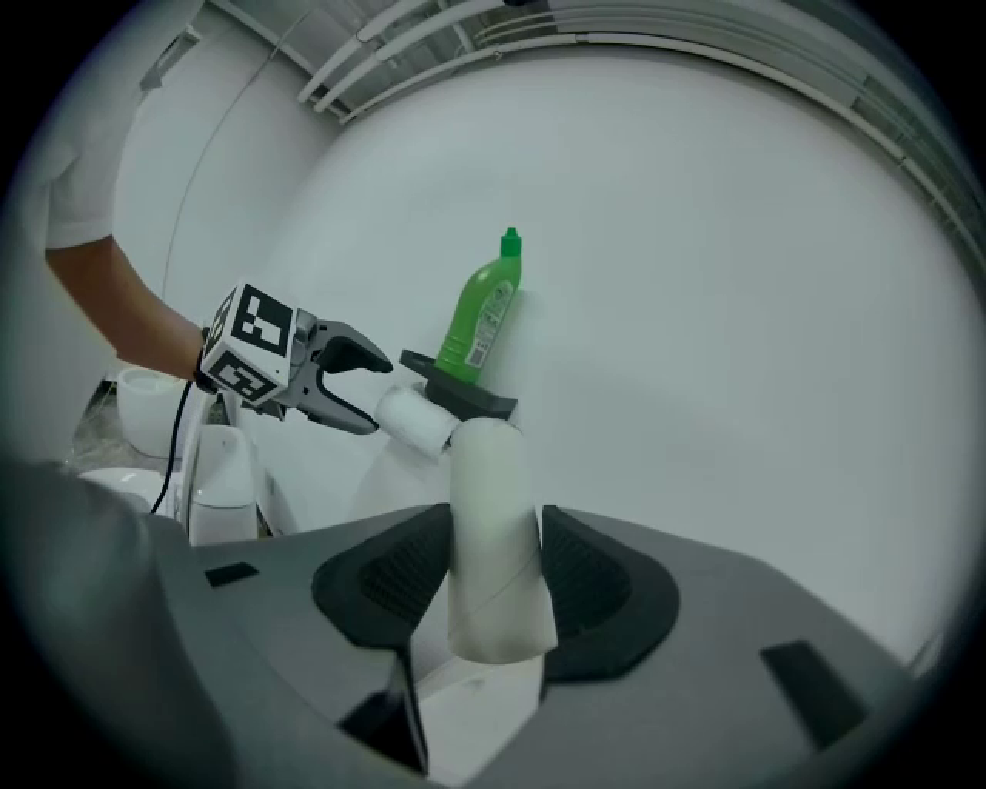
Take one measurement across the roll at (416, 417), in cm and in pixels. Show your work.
Physical size ≈ 6.6 cm
Opposite edges: (401, 441), (428, 400)
Size in the image = √((428 − 401)² + (441 − 400)²) = 49 px
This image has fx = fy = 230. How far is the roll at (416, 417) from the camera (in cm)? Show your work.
Distance = focal length × physical size ÷ size in the image = 230 × 6.6 ÷ 49 = 31.0 cm
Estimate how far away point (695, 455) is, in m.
0.239
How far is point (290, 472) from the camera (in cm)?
63.2
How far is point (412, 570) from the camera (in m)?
0.073
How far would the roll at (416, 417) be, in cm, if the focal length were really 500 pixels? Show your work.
Distance = focal length × physical size ÷ size in the image = 500 × 6.6 ÷ 49 = 67.3 cm
